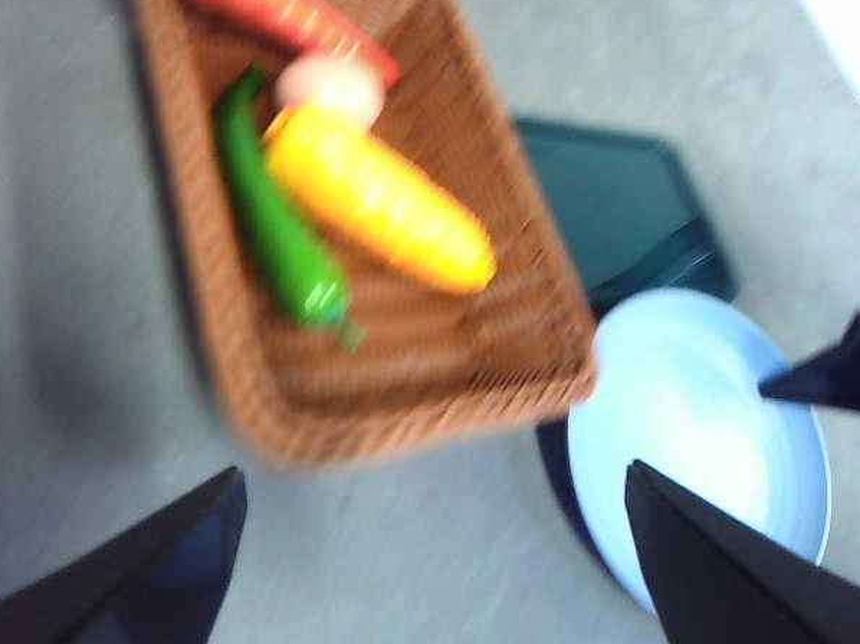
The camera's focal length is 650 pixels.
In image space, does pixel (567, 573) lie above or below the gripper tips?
In the photo, pixel (567, 573) is below the gripper tips.
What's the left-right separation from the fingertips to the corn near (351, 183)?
Best guess: 44 millimetres to the left.
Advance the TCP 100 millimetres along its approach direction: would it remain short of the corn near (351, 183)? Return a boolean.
true
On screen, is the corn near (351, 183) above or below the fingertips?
The corn near (351, 183) appears above the fingertips in the photo.
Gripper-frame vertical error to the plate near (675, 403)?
Shift 136 millimetres down.
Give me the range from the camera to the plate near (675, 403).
The plate near (675, 403) sits about 447 millimetres away.
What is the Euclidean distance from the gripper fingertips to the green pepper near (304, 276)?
193 millimetres, roughly.
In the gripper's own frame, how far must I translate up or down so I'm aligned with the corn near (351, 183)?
The gripper should go 23 millimetres up.
